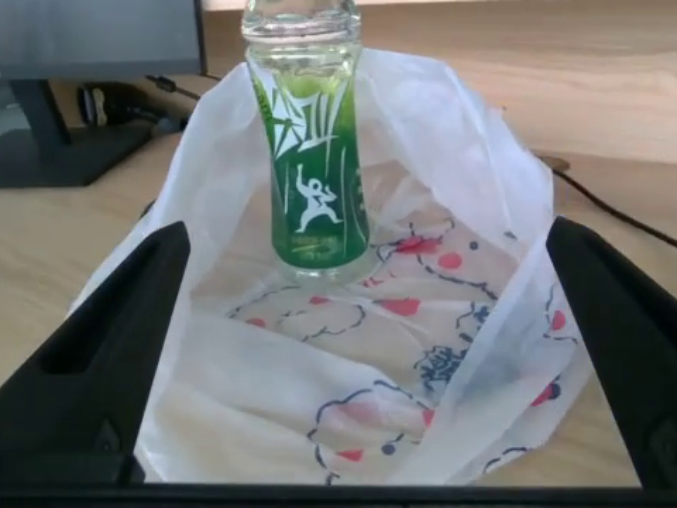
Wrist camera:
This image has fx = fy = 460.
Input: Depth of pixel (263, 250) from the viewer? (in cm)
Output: The camera is 35.9 centimeters from pixel (263, 250).
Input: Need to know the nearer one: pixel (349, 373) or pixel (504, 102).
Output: Pixel (349, 373), I think.
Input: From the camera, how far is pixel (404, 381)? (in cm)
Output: Its depth is about 25.0 centimeters.
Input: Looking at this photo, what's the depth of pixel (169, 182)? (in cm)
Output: 29.0 centimeters.
